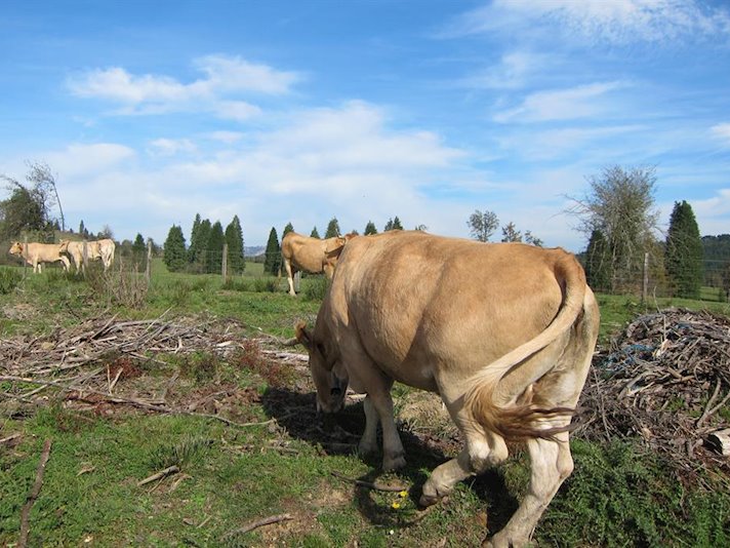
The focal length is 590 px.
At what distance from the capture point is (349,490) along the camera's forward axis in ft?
17.4

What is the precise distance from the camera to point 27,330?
9.35m

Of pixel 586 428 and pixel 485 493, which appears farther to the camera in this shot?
pixel 586 428

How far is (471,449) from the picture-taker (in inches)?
164

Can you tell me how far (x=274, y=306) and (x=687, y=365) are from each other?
958 centimetres

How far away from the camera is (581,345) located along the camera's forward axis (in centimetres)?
425

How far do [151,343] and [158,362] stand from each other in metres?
0.73

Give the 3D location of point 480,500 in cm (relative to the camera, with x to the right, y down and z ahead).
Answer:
(101, 199, 522)

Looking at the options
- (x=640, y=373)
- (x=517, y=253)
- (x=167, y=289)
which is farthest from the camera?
(x=167, y=289)

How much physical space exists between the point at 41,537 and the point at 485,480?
12.1 feet

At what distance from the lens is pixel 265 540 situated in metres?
4.52

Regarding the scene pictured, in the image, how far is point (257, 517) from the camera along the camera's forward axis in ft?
15.6

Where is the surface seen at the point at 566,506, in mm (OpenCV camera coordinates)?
(1707, 1969, 5035)

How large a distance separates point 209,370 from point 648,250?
33528mm

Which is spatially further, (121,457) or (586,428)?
(586,428)

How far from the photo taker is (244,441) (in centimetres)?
610

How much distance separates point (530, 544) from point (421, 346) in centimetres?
176

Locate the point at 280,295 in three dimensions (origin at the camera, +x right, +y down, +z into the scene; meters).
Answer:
(-2.78, 0.69, 19.42)

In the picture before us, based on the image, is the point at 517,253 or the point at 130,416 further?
the point at 130,416

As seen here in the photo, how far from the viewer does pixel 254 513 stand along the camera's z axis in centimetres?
479

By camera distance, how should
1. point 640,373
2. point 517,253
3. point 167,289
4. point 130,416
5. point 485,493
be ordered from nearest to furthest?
point 517,253
point 485,493
point 130,416
point 640,373
point 167,289

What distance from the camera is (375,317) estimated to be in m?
5.03

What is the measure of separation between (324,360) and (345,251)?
1401mm
